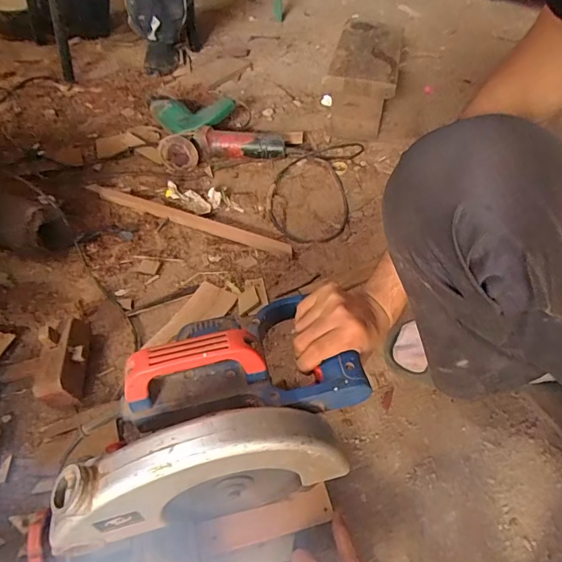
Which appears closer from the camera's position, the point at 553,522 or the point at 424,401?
the point at 553,522

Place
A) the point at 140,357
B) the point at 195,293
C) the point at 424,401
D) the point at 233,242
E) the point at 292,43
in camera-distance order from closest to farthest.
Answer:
the point at 140,357
the point at 424,401
the point at 195,293
the point at 233,242
the point at 292,43

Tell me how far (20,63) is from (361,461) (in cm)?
155.4

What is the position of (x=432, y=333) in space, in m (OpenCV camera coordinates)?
(0.155, 0.053, 0.450)

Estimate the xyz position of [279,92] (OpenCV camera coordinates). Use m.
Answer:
(-0.004, -0.532, 1.230)

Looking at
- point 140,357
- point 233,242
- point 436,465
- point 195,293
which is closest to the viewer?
point 140,357

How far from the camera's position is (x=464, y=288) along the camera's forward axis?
31.5 centimetres

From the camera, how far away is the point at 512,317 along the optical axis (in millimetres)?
322

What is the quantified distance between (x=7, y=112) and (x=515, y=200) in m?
1.331

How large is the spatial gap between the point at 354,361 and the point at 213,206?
577 millimetres

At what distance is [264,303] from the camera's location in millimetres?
763

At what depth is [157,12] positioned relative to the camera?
123.1 centimetres

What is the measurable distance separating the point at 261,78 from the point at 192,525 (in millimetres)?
1174

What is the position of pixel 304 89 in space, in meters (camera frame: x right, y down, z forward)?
(0.069, -0.551, 1.255)

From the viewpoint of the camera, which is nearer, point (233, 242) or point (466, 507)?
point (466, 507)

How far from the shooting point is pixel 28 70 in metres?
1.364

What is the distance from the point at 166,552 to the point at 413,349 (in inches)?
15.89

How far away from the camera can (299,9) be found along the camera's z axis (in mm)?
1624

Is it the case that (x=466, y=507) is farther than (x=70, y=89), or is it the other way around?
(x=70, y=89)

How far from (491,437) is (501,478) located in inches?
2.09

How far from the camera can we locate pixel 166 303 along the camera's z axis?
0.765m

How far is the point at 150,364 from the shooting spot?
38.8cm

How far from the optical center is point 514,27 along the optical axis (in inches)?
59.50
